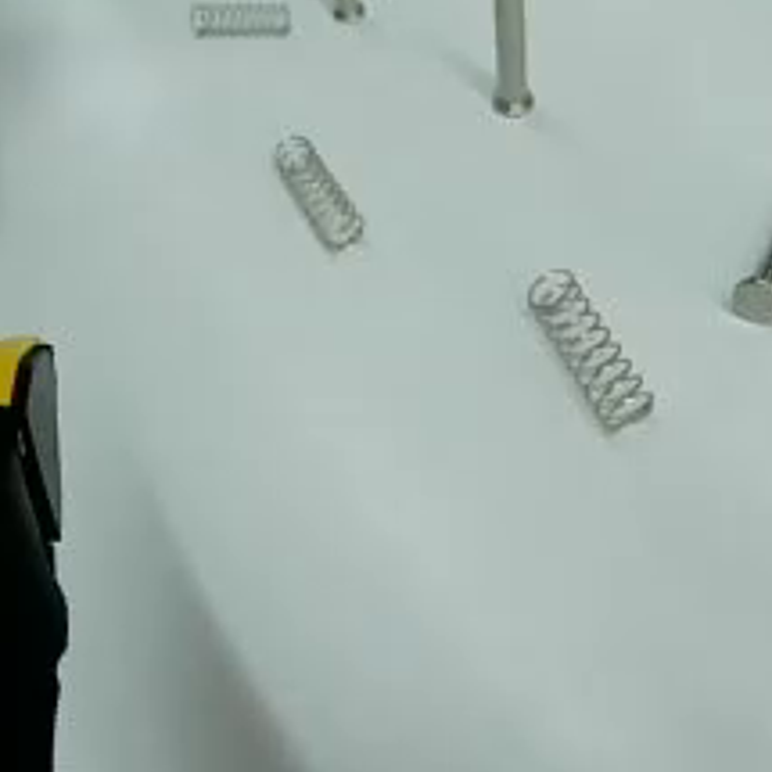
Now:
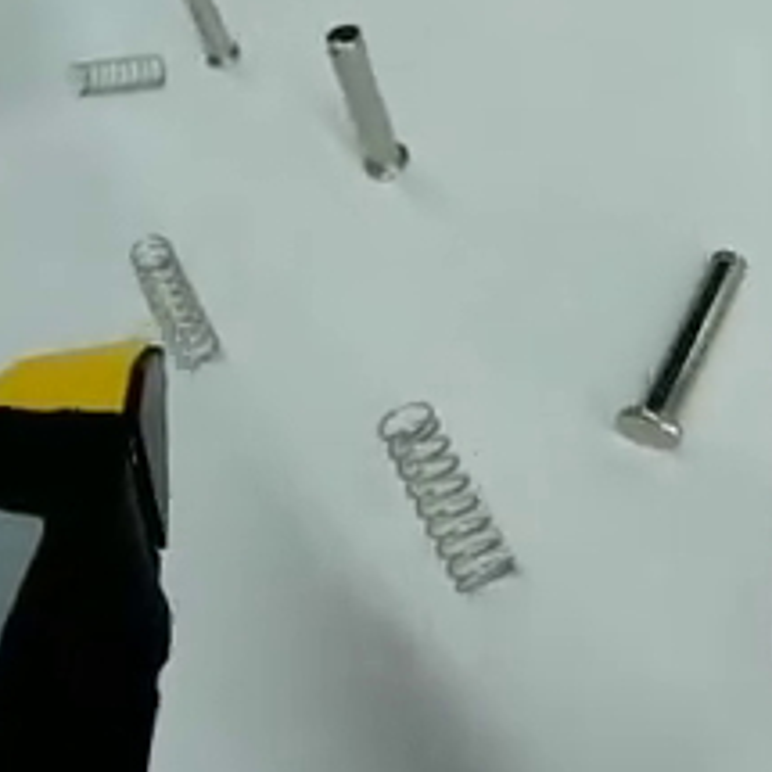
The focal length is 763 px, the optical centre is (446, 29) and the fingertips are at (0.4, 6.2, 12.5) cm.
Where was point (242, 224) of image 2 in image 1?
[379, 140]
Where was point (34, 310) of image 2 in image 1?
[151, 210]
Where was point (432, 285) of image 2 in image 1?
[563, 191]
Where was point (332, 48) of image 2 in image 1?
out of view
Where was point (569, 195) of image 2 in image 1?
[675, 135]
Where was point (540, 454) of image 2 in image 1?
[666, 323]
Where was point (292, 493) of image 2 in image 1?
[449, 347]
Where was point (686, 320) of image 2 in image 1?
out of view
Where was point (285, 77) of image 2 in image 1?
[411, 34]
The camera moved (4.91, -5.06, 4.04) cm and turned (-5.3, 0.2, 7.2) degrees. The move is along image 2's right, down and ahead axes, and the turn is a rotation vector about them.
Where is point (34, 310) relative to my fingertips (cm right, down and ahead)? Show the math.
Match in image 1: (151, 210)
Lens distortion: too large to triangulate
Estimated depth ≈ 23.7 cm
Right of the camera ≈ -15.2 cm
Down from the camera ≈ 10.4 cm
From the fingertips = (right, down, depth) − fingertips = (-15.2, 10.4, 23.7) − (0.4, 6.2, 12.5) = (-15.6, 4.2, 11.2) cm
Would the fingertips close on that exact spot? no
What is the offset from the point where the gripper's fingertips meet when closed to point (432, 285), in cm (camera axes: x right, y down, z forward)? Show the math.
Match in image 1: (563, 191)
Lens distortion: small
Without the rotation = (563, 191) rotated by (5.3, -0.2, -7.2) degrees = (573, 103)
Shift in y = 103 − 285 = -182 px
Pixels from centre = 103 − 29 = 74 px
Depth = (focal length × move down − pixels from centre × move ahead) ÷ shift = (763 × (-5.06) − 74 × 4.04) ÷ (-182) = (-3860.78 − 298.96) ÷ (-182) = -4159.74 ÷ (-182) = 22.9 cm
Right of the camera ≈ -0.4 cm
Down from the camera ≈ 8.0 cm
From the fingertips = (right, down, depth) − fingertips = (-0.4, 8.0, 22.9) − (0.4, 6.2, 12.5) = (-0.8, 1.8, 10.4) cm
Would the fingertips close on that exact spot? no
